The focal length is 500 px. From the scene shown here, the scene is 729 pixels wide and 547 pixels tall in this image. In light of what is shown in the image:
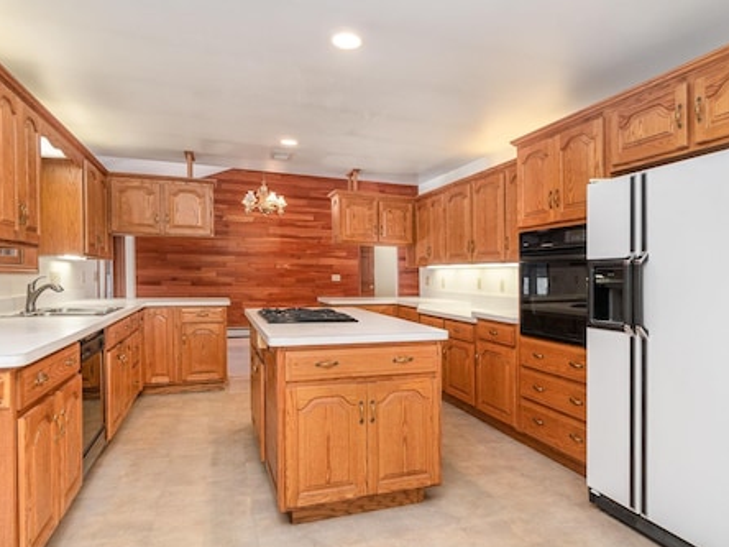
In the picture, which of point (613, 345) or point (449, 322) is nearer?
point (613, 345)

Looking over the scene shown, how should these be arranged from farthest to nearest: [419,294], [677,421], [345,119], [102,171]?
[419,294] > [102,171] > [345,119] > [677,421]

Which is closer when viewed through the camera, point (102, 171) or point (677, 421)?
point (677, 421)

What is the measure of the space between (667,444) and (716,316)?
1.94 feet

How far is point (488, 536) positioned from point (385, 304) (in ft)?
11.6

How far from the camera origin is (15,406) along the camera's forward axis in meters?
1.82

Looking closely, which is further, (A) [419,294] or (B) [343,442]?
(A) [419,294]

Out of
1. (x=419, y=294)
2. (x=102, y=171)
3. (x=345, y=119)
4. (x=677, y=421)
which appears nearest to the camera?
(x=677, y=421)

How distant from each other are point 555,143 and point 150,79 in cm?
260

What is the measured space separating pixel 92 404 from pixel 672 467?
3.00m

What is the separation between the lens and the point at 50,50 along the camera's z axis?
2.91 metres

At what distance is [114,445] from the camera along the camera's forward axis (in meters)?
3.57

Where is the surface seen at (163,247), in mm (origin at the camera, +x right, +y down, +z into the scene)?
(-2985, -395, 7820)

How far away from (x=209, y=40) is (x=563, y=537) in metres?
2.98

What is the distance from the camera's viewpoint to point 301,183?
325 inches

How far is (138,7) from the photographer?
2.39 metres

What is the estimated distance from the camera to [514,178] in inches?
159

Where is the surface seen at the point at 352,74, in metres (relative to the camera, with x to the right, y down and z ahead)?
(-0.06, -1.22, 3.10)

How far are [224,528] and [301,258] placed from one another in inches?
244

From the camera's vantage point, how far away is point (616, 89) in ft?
10.4

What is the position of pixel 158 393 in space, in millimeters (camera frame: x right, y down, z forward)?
(-1981, 1166, 5073)

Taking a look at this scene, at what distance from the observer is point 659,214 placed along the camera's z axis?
80.5 inches

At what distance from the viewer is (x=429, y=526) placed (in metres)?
2.32
